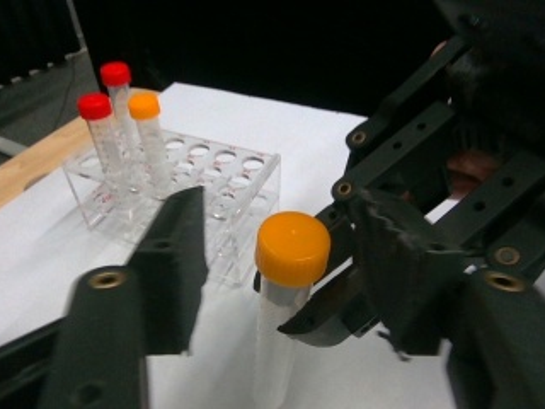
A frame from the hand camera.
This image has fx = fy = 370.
Where along the depth axis is the spot at pixel 513,319, counting from the camera in millimetres?
Answer:
58 millimetres.
Which one is closer to the lens, the spot at pixel 222,341 or the spot at pixel 399,137, in this image?
Answer:
The spot at pixel 399,137.
Compute the norm of the vector from the spot at pixel 399,137 to the spot at pixel 222,341. Use millimetres.
Answer:
180 millimetres.
Does the spot at pixel 128,138 lie farther from the camera than the spot at pixel 120,41?
Answer:
No.
Range to the spot at pixel 16,79 in millimetres?
Answer:
1985 millimetres.
Quick one: depth of the spot at pixel 530,50 in millimetres?
Answer:
110 millimetres.
Not the pixel distance, the real one: how far is the spot at pixel 120,41 from the spot at pixel 16,79 in millimetres?
Answer:
1119 millimetres.
